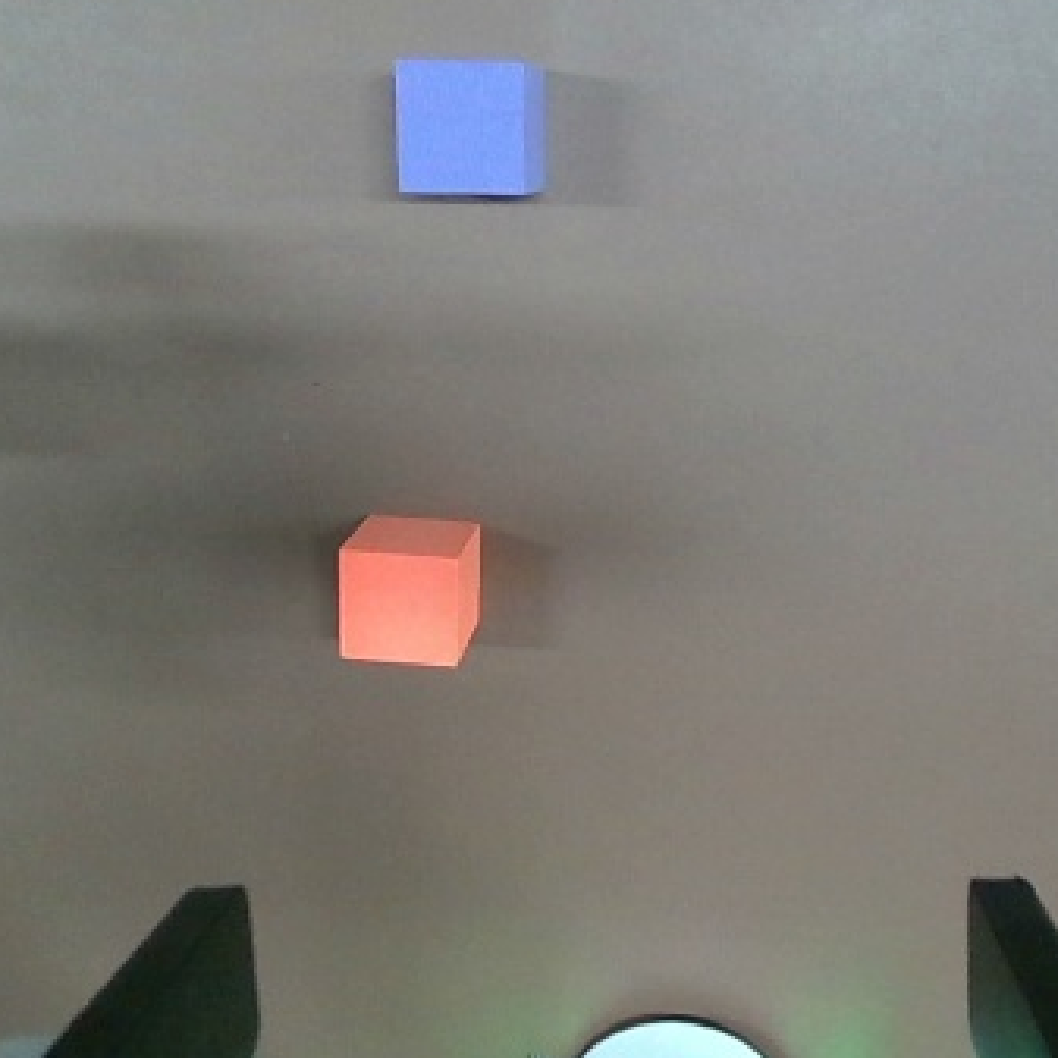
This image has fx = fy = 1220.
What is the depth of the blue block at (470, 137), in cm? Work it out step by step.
True span: about 5.9 cm
Edge pixels: (470, 61), (470, 193)
Span in pixels = 193 - 61 = 132 px
Depth = focal length * true span / span in pixels = 1220 * 5.9 / 132 = 54.5 cm
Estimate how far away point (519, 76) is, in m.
0.55
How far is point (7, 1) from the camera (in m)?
0.61
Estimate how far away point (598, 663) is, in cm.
68.8
